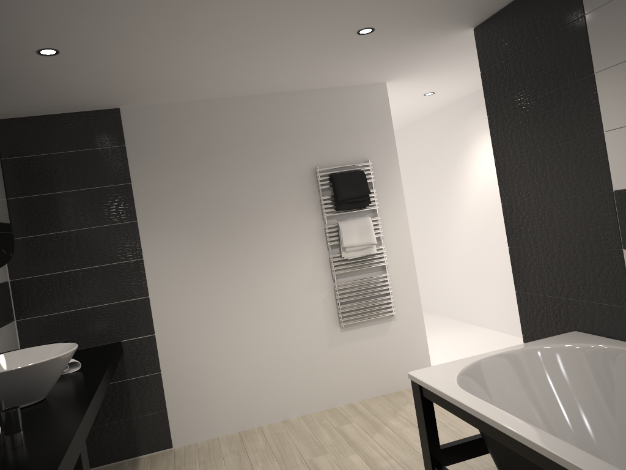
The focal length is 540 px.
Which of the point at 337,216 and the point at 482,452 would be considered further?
the point at 337,216

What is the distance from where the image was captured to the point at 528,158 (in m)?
3.10

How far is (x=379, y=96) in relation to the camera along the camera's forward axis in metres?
4.50

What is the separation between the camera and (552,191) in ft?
9.69

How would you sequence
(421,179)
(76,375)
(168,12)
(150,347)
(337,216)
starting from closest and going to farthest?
(168,12) < (76,375) < (150,347) < (337,216) < (421,179)

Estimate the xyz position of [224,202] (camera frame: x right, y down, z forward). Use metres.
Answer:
(-0.67, -0.11, 4.14)

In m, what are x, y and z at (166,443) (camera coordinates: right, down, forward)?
(-1.07, 1.65, 3.95)

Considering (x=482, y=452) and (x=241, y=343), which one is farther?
(x=241, y=343)

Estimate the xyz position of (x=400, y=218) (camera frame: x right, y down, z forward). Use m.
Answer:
(0.72, 0.01, 4.50)

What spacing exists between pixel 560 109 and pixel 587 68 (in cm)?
26

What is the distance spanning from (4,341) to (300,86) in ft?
8.87

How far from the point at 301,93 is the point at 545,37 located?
199 centimetres

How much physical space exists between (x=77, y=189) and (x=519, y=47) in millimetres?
3054

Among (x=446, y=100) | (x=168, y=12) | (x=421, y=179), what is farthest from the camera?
(x=421, y=179)

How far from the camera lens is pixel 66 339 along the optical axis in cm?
310

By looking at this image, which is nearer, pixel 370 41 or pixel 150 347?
pixel 370 41

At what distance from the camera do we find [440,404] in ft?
7.90

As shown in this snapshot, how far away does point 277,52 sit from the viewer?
10.8ft

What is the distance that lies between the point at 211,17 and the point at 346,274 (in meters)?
2.38

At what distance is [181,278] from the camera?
4.03 metres

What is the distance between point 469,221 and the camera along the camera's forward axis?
19.9 ft

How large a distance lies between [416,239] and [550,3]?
4.88 m

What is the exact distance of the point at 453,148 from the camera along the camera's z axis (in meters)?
6.13
